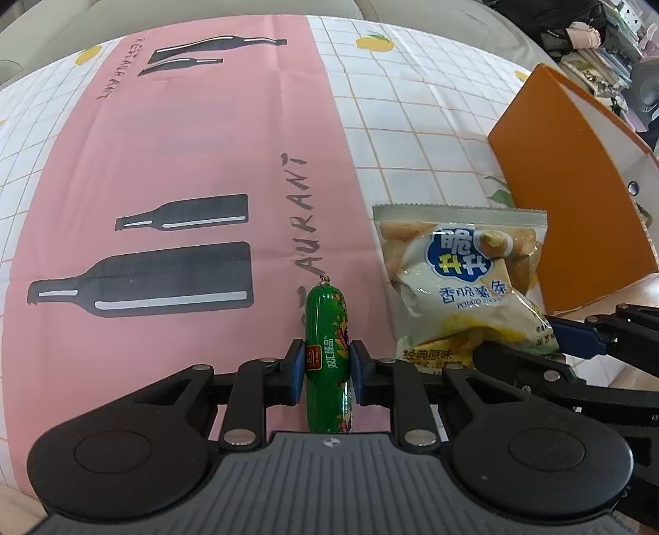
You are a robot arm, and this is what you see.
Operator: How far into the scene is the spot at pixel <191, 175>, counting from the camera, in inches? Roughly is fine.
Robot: Around 8 inches
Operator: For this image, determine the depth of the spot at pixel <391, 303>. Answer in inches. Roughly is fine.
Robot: Around 8 inches
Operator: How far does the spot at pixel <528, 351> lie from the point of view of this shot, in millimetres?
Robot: Around 129 millimetres
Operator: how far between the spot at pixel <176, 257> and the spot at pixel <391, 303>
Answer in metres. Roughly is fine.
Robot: Around 0.14 metres
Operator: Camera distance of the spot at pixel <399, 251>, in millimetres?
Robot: Around 162 millimetres
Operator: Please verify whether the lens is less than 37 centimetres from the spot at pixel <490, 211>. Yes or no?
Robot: Yes
